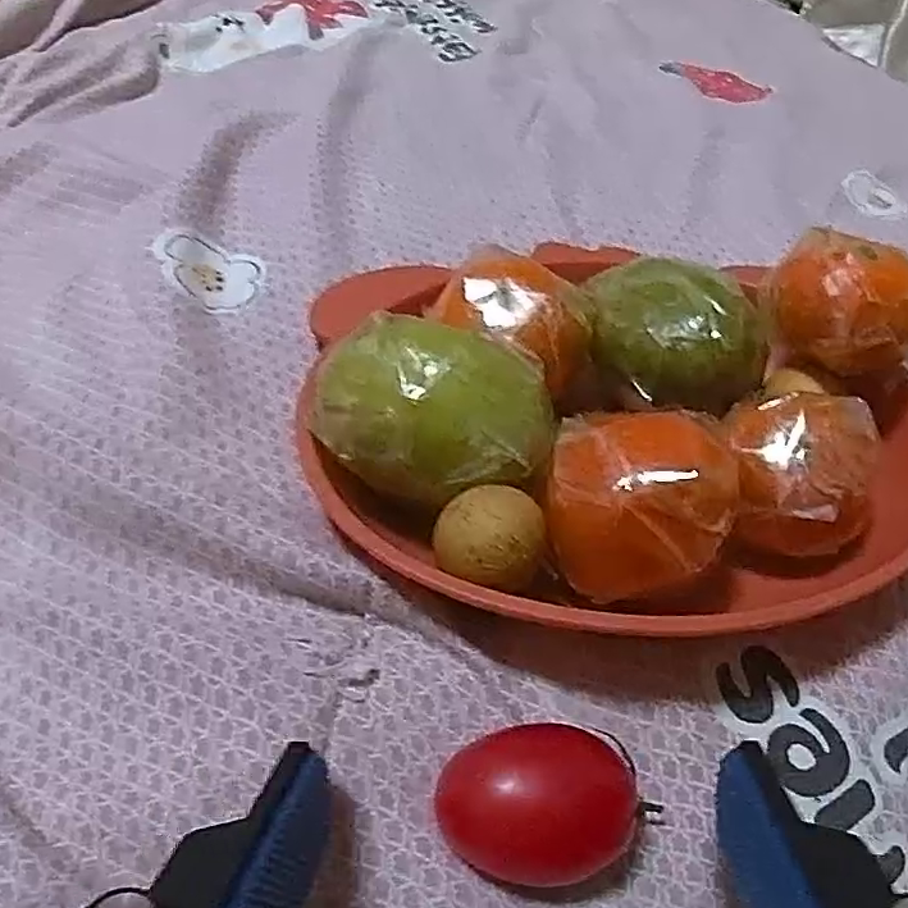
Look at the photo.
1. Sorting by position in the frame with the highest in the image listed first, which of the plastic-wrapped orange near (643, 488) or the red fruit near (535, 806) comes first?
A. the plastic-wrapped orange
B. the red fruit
A
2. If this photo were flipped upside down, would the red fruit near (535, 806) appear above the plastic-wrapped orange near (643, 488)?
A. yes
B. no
A
